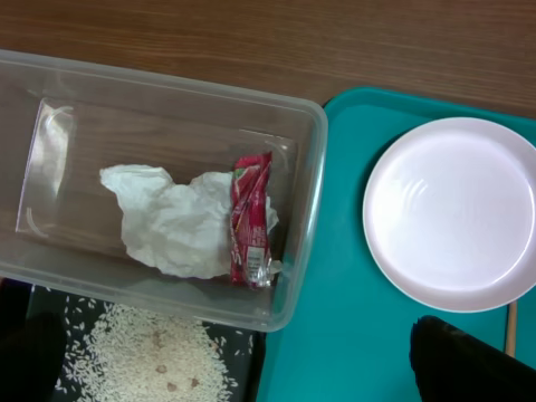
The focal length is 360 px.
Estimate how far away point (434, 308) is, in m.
0.365
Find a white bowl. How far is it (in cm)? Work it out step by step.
Pixel: (463, 202)
Edge pixels: (463, 117), (463, 310)
Size in the image = 310 - 117 = 193 px
Real size ≈ 18.8 cm
Depth = focal length · real size / size in the image = 360 · 18.8 / 193 = 35.1 cm
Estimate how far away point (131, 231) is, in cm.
36.6
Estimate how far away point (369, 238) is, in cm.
35.5
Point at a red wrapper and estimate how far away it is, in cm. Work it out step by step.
Pixel: (250, 179)
Edge pixels: (250, 156), (250, 286)
Size in the image = 286 - 156 = 130 px
Real size ≈ 12.8 cm
Depth = focal length · real size / size in the image = 360 · 12.8 / 130 = 35.4 cm
